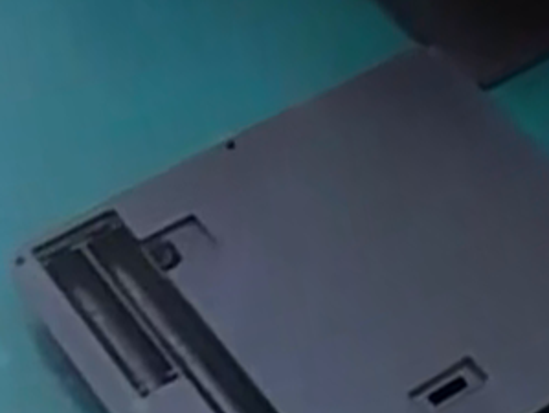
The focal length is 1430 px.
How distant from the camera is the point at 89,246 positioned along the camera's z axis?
364 millimetres

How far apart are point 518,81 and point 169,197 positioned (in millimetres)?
117

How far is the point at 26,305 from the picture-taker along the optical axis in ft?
1.203

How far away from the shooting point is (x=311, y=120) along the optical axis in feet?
1.268

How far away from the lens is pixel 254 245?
359 millimetres

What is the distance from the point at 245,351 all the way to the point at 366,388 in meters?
0.031

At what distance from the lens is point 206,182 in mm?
372

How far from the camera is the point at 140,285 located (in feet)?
1.196

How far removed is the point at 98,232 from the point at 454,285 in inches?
3.59

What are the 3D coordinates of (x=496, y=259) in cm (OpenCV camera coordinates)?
(5.6, 1.3, 36.1)

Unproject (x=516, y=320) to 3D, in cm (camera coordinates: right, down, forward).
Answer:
(6.0, 2.8, 34.9)

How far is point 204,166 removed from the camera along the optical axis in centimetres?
37.6

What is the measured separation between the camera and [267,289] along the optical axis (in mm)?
350

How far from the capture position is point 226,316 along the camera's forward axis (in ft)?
1.140

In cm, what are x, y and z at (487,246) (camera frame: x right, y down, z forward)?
(5.4, 1.0, 36.3)
